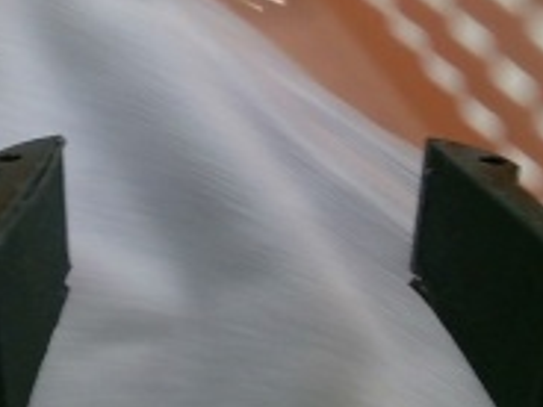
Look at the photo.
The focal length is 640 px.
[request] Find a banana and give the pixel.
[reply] This image doesn't seem to have a banana in it.
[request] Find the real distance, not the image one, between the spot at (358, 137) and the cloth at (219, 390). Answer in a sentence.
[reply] A string stretched from the spot at (358, 137) to the cloth at (219, 390) would measure 89 mm.
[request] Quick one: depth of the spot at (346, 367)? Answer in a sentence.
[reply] Seen from the camera, the spot at (346, 367) lies at a depth of 174 mm.
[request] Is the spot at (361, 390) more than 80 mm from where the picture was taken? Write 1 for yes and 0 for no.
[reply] 1
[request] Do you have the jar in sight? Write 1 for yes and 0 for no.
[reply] 0
